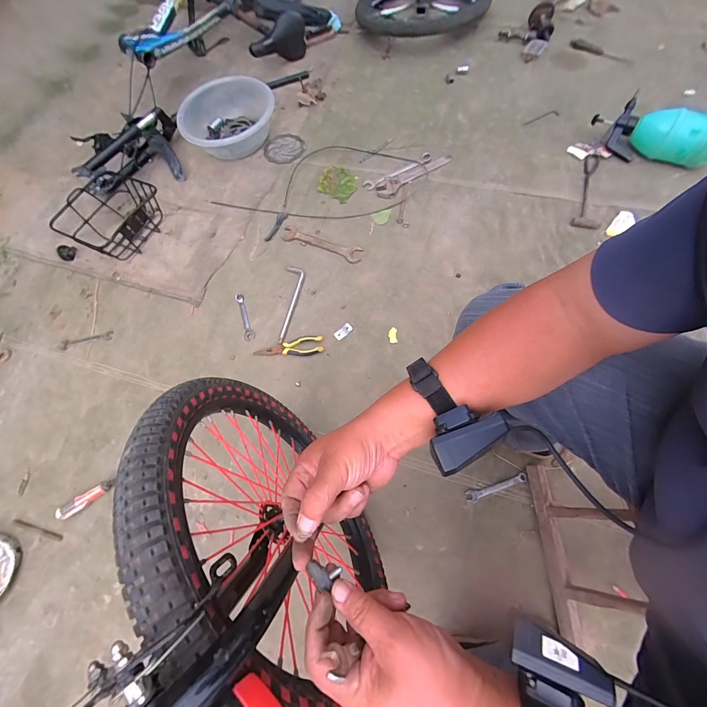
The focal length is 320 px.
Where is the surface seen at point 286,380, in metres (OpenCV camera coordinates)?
(-0.176, 0.072, 0.840)

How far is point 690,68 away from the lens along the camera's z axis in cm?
94.0

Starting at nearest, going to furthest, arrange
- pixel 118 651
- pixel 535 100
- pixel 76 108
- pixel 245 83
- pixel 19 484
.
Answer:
pixel 118 651
pixel 19 484
pixel 535 100
pixel 245 83
pixel 76 108

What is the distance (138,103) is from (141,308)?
1038 millimetres

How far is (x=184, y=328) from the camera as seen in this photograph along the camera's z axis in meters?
0.940

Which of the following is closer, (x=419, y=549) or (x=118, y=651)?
(x=118, y=651)

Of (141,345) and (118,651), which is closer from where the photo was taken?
(118,651)

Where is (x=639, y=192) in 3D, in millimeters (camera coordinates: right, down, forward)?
(779, -439, 872)

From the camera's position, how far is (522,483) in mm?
705

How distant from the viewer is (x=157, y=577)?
10.60 inches

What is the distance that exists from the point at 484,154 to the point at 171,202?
1.080 meters

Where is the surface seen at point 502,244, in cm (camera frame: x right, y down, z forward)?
(42.6, -31.1, 91.3)

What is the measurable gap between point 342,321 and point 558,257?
0.621m

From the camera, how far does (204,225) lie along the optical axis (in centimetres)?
108.5

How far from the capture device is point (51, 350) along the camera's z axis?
93.3 centimetres

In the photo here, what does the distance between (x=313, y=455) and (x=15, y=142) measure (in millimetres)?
1872

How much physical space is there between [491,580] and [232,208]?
4.171ft

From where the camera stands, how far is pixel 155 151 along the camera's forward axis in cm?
116.5

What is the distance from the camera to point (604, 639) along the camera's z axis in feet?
1.983

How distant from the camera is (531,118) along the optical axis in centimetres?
100.5

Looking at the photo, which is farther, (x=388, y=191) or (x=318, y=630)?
(x=388, y=191)

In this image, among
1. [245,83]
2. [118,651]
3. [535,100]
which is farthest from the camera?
[245,83]

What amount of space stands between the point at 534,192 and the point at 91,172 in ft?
4.563
